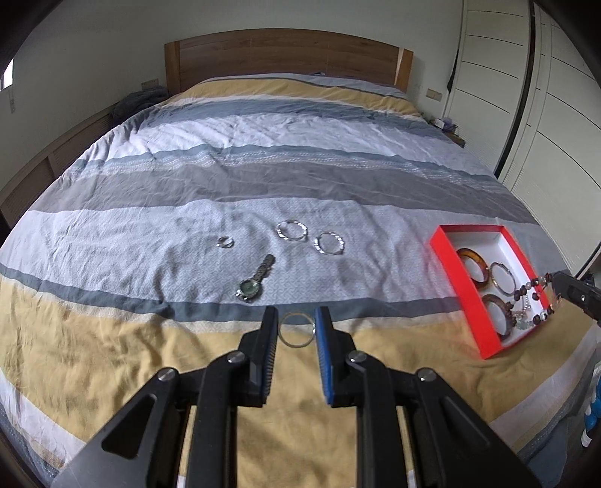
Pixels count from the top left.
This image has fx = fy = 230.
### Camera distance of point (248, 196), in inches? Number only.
14.3

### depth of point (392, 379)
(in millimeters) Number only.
70

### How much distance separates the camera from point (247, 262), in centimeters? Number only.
27.7

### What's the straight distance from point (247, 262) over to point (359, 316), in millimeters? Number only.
146

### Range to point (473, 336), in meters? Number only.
0.219

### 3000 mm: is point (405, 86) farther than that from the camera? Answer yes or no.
No.

